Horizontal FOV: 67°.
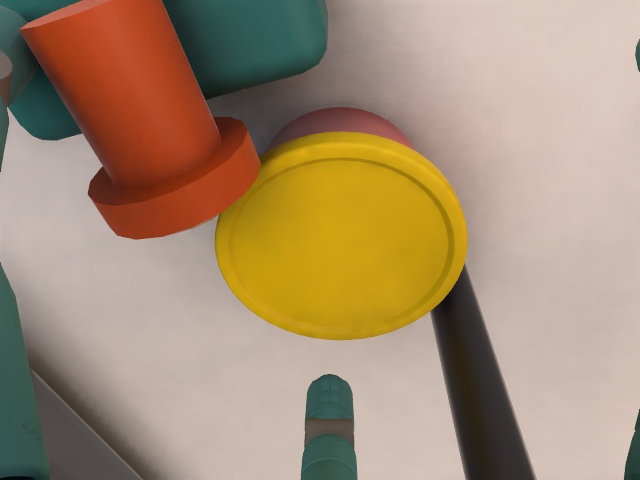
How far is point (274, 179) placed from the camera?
0.535ft

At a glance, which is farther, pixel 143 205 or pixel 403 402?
pixel 403 402

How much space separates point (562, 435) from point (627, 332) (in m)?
0.111

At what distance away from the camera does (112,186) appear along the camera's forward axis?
143 millimetres

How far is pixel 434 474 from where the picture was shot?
389mm

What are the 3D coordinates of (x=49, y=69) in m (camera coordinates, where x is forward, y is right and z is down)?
(0.121, -0.068, -0.043)

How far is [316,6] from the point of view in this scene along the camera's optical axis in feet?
0.464

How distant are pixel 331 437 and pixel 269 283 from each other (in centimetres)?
6.6

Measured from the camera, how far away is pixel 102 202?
135mm

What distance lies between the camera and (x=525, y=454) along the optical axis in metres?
0.157

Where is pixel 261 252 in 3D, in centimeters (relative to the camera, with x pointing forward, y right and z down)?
(18.3, -2.2, 0.5)

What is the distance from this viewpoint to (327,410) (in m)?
0.207

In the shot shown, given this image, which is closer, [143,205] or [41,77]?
[143,205]

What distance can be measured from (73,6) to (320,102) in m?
0.099

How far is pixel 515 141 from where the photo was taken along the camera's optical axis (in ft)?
0.690

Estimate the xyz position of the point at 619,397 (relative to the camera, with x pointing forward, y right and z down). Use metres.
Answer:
(0.320, 0.199, 0.105)

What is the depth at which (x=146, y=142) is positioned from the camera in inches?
5.03

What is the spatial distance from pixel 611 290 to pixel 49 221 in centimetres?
29.8

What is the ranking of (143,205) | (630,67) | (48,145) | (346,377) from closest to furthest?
1. (143,205)
2. (630,67)
3. (48,145)
4. (346,377)

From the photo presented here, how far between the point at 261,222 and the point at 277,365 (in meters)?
0.160

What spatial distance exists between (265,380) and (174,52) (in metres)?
0.239

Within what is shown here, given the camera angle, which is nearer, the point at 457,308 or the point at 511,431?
the point at 511,431

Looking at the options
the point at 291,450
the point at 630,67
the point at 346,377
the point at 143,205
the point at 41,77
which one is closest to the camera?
the point at 143,205
